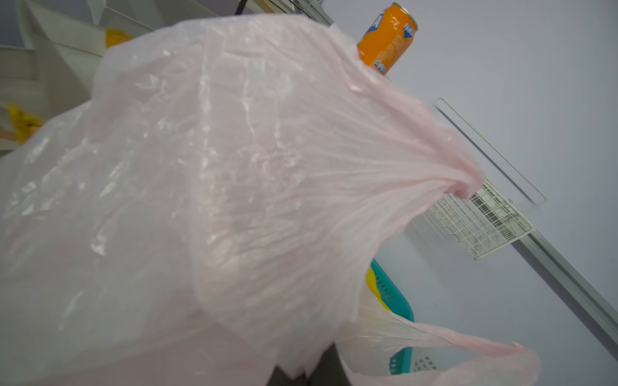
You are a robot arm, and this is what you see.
Q: How much distance separates the camera from pixel [519, 176]? Answer in metres.
A: 0.409 meters
Q: Depth ordering question: pixel [560, 110] in front of pixel [439, 273] relative to the camera? (Y/N)
A: Y
Q: What is the distance between pixel [560, 110] and pixel [513, 114], measured point to point? Answer in metres.
A: 0.060 meters
